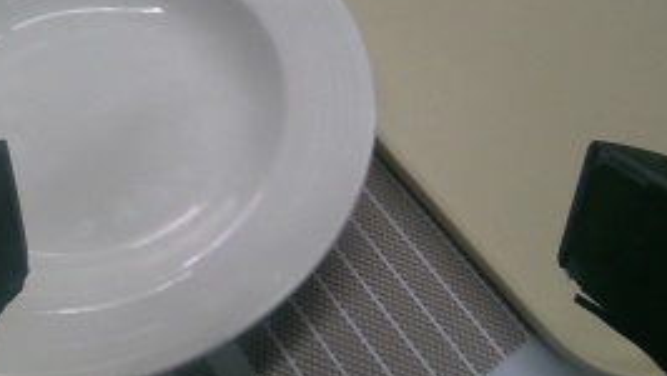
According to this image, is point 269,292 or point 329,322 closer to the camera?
point 269,292

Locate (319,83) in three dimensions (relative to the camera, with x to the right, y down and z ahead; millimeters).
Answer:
(-6, -38, 202)

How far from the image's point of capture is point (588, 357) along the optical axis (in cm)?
19.3

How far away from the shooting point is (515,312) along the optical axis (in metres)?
0.21

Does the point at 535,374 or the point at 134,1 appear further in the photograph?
the point at 134,1

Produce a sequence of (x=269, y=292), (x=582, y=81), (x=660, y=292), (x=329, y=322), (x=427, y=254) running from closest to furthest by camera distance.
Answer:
(x=660, y=292) < (x=269, y=292) < (x=329, y=322) < (x=427, y=254) < (x=582, y=81)

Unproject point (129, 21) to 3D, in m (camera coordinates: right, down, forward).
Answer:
(-0.088, -0.072, 0.226)

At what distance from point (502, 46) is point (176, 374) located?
0.661ft

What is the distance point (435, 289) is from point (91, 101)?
0.15m

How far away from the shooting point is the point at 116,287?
0.539 feet

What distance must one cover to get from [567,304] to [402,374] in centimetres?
6.9

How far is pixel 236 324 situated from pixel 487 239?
0.356 ft

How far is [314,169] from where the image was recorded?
18.5cm

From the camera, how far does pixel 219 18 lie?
0.22 meters

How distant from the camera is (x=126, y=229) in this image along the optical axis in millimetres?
186

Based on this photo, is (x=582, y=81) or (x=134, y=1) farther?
(x=582, y=81)

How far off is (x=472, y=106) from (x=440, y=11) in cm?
5.5

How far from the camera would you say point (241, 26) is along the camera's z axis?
219mm

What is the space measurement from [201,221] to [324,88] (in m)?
0.07

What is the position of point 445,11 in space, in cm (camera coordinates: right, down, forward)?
(5.1, -8.3, 26.8)

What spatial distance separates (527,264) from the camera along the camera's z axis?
8.41 inches

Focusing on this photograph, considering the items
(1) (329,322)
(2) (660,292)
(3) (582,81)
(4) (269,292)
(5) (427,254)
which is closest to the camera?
(2) (660,292)

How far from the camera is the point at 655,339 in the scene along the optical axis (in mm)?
79
